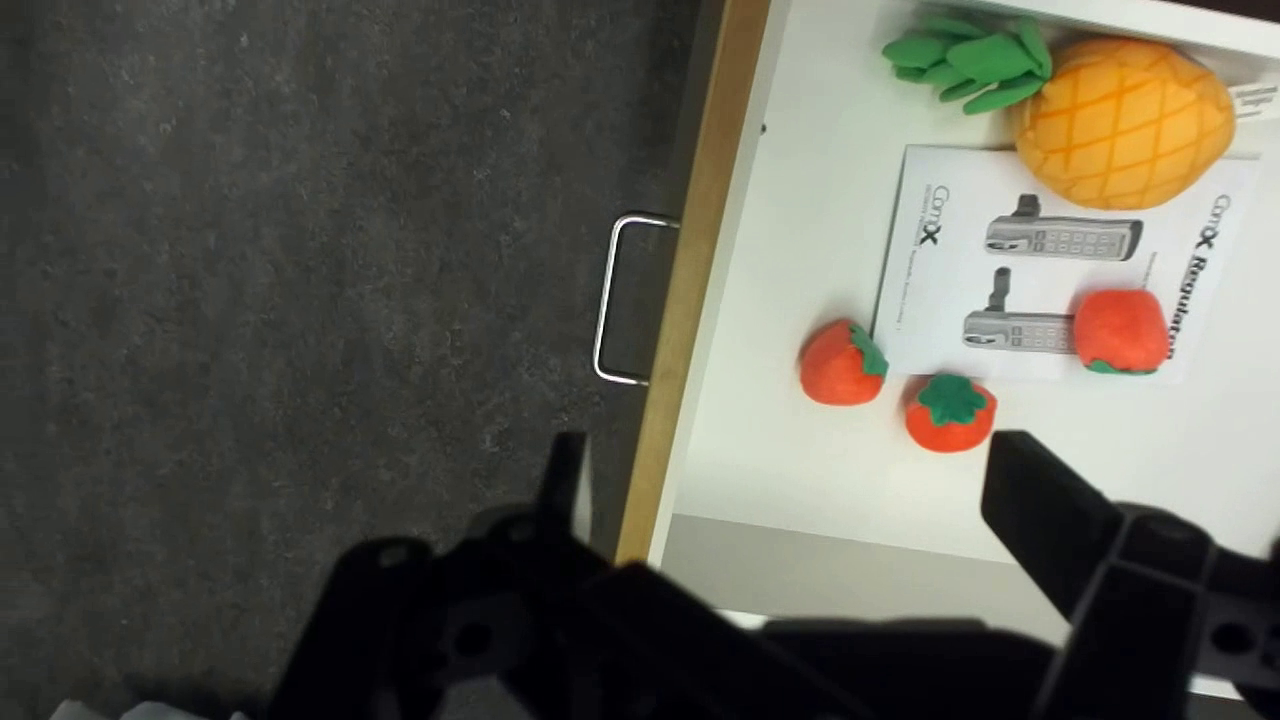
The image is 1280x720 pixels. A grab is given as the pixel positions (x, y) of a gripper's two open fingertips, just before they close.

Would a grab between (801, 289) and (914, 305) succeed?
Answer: No

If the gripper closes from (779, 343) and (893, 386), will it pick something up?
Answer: Yes

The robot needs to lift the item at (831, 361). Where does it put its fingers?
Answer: [[786, 352], [895, 366]]

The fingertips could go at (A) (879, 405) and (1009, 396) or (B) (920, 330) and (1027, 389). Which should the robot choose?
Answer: A

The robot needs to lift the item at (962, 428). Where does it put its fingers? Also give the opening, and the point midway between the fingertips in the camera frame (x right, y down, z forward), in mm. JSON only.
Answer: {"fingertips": [[890, 430], [996, 370]], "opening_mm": 77, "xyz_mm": [199, 27, 488]}

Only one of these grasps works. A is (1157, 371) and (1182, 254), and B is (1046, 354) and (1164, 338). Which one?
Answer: B

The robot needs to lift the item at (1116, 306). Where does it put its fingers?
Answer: [[1112, 381], [1114, 268]]

